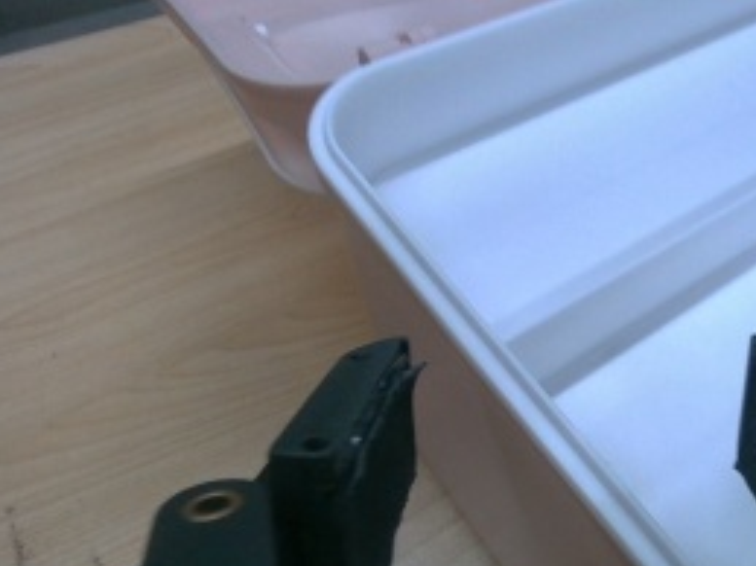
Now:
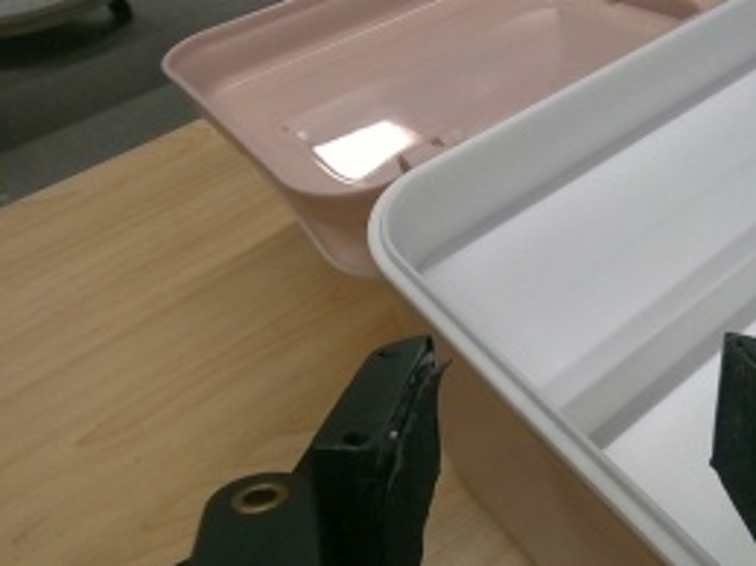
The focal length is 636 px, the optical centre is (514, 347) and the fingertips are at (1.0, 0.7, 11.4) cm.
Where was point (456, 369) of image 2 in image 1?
[398, 296]
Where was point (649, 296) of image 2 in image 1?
[624, 242]
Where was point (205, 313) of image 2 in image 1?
[153, 212]
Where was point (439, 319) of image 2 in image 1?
[386, 238]
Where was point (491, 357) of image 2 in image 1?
[443, 288]
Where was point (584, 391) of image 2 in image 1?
[535, 329]
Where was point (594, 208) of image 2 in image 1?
[575, 142]
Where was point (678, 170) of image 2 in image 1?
[672, 113]
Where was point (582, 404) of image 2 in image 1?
[533, 346]
